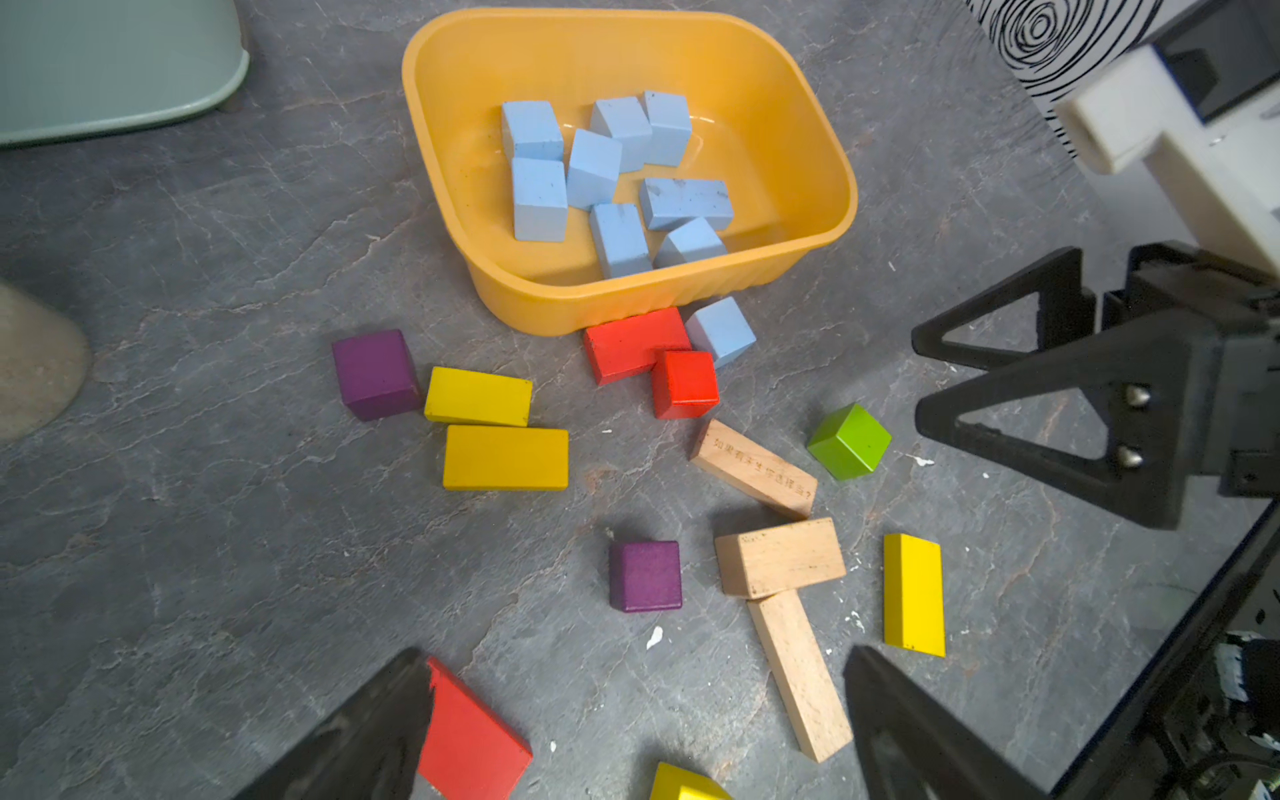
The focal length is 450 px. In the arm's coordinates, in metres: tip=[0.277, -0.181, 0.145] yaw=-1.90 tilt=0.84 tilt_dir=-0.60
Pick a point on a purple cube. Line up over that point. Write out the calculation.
Purple cube: at (371, 359)
Where the gripper would land: (554, 605)
Gap right in the picture ≈ -0.092 m
Gap up in the picture ≈ 0.101 m
Picture right, in the arm's axes = (cos(yaw), sin(yaw)) = (cos(-1.90), sin(-1.90)) = (-0.323, -0.946)
Picture up, in the arm's axes = (-sin(yaw), cos(yaw)) = (0.946, -0.323)
Move = gap right · picture right + gap up · picture up = -0.092 · (-0.323, -0.946) + 0.101 · (0.946, -0.323) = (0.125, 0.054) m
Goal = tip + move = (0.277, -0.181) + (0.125, 0.054) = (0.402, -0.127) m
Distance to move = √(0.125² + 0.054²) = 0.136 m
Lined up before moving (within 0.02 m)? 0.136 ≥ 0.02, so no
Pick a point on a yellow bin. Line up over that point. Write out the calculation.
Yellow bin: at (487, 57)
Where the gripper would land: (554, 605)
Gap right in the picture ≈ -0.058 m
Gap up in the picture ≈ 0.266 m
Picture right, in the arm's axes = (cos(yaw), sin(yaw)) = (cos(-1.90), sin(-1.90)) = (-0.323, -0.946)
Picture up, in the arm's axes = (-sin(yaw), cos(yaw)) = (0.946, -0.323)
Move = gap right · picture right + gap up · picture up = -0.058 · (-0.323, -0.946) + 0.266 · (0.946, -0.323) = (0.270, -0.031) m
Goal = tip + move = (0.277, -0.181) + (0.270, -0.031) = (0.547, -0.212) m
Distance to move = √(0.270² + (-0.031)²) = 0.272 m
Lined up before moving (within 0.02 m)? 0.272 ≥ 0.02, so no
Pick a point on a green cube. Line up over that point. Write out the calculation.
Green cube: at (851, 440)
Where the gripper would land: (554, 605)
Gap right in the picture ≈ 0.165 m
Gap up in the picture ≈ 0.083 m
Picture right, in the arm's axes = (cos(yaw), sin(yaw)) = (cos(-1.90), sin(-1.90)) = (-0.323, -0.946)
Picture up, in the arm's axes = (-sin(yaw), cos(yaw)) = (0.946, -0.323)
Move = gap right · picture right + gap up · picture up = 0.165 · (-0.323, -0.946) + 0.083 · (0.946, -0.323) = (0.025, -0.183) m
Goal = tip + move = (0.277, -0.181) + (0.025, -0.183) = (0.302, -0.364) m
Distance to move = √(0.025² + (-0.183)²) = 0.185 m
Lined up before moving (within 0.02 m)? 0.185 ≥ 0.02, so no
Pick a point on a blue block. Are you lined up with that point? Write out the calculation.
Blue block: at (535, 176)
Where the gripper would land: (554, 605)
Gap right in the picture ≈ -0.027 m
Gap up in the picture ≈ 0.212 m
Picture right, in the arm's axes = (cos(yaw), sin(yaw)) = (cos(-1.90), sin(-1.90)) = (-0.323, -0.946)
Picture up, in the arm's axes = (-sin(yaw), cos(yaw)) = (0.946, -0.323)
Move = gap right · picture right + gap up · picture up = -0.027 · (-0.323, -0.946) + 0.212 · (0.946, -0.323) = (0.209, -0.043) m
Goal = tip + move = (0.277, -0.181) + (0.209, -0.043) = (0.486, -0.224) m
Distance to move = √(0.209² + (-0.043)²) = 0.213 m
Lined up (within 0.02 m)? 0.213 ≥ 0.02, so no
